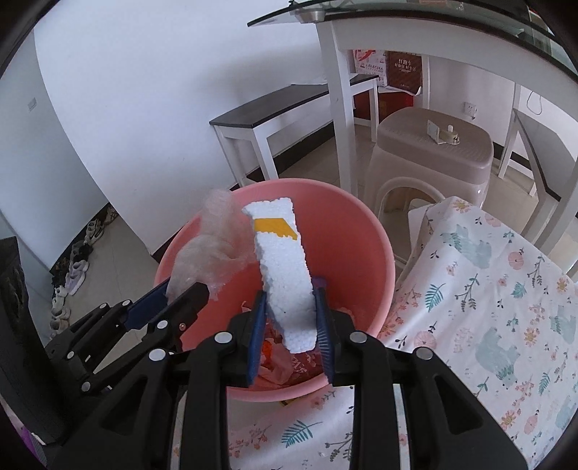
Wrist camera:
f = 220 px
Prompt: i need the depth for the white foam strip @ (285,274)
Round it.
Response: 0.12 m or so.

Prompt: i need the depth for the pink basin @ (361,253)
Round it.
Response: 0.20 m or so.

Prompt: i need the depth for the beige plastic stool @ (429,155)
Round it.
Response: 0.34 m or so.

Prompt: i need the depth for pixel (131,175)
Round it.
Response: 0.66 m or so.

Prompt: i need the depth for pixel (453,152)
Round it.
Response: 0.31 m or so.

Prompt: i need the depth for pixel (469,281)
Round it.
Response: 0.16 m or so.

